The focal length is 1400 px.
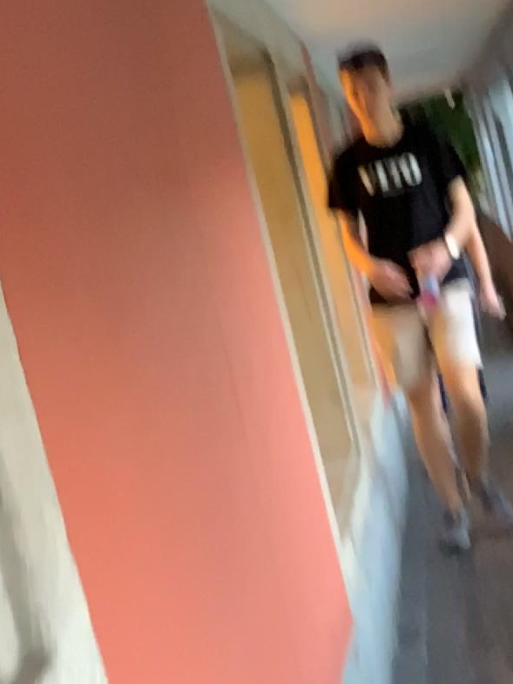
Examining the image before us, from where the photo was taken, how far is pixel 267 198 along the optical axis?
440cm

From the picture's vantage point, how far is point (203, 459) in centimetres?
219

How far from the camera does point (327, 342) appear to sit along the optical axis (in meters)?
4.69

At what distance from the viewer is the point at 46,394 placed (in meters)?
1.52

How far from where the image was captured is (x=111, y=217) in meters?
1.90

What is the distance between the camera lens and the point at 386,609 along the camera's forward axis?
4098 millimetres

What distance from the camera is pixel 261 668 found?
2.31 metres

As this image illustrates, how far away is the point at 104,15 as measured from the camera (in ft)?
6.92
